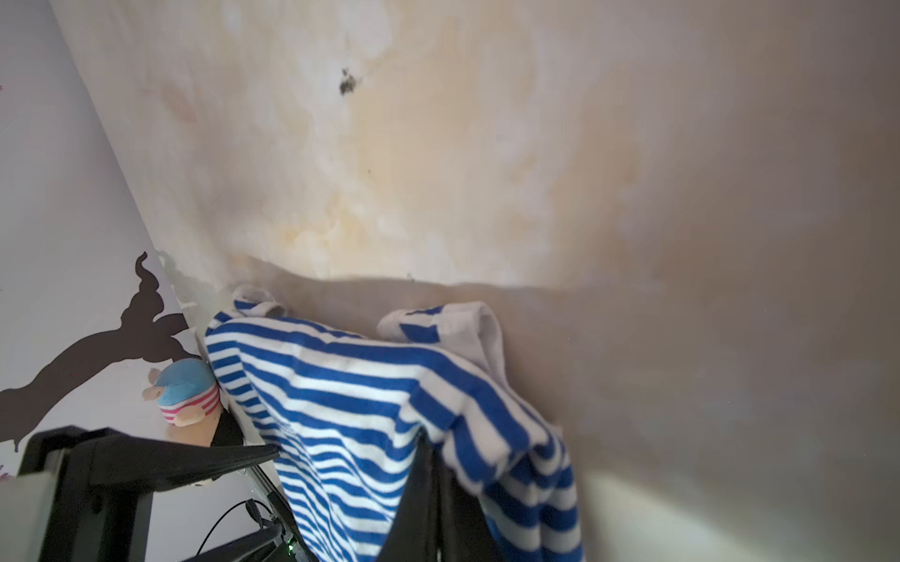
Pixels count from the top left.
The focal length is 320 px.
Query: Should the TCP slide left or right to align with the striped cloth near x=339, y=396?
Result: Easy: left.
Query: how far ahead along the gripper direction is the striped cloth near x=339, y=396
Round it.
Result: 0.02 metres or so.
